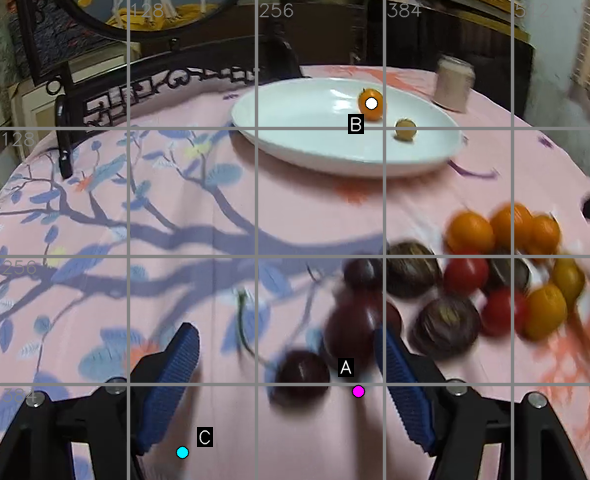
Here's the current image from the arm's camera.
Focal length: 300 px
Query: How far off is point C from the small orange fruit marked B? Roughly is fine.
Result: 38 centimetres
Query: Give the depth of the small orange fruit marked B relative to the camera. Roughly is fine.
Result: 34 centimetres
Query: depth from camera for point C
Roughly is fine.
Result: 11 centimetres
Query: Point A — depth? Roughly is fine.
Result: 14 centimetres
